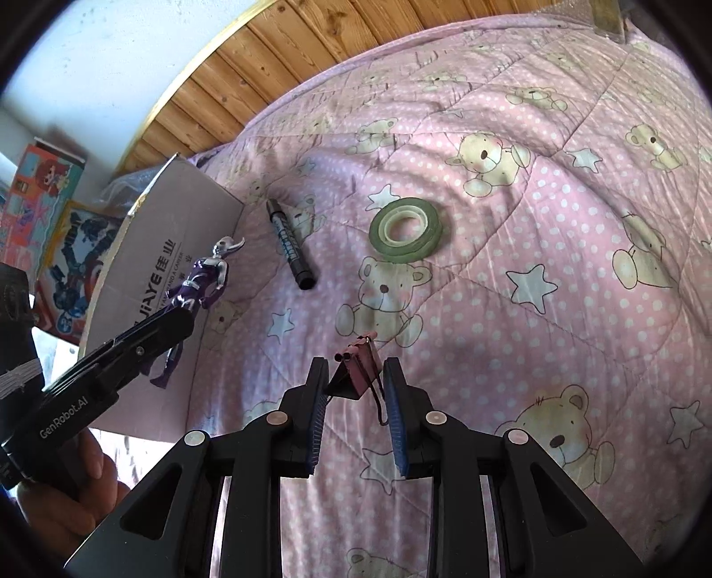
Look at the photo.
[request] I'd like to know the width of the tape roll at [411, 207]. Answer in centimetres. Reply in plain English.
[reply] 4.8 cm
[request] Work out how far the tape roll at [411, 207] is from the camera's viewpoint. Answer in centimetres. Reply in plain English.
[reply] Approximately 18.0 cm.
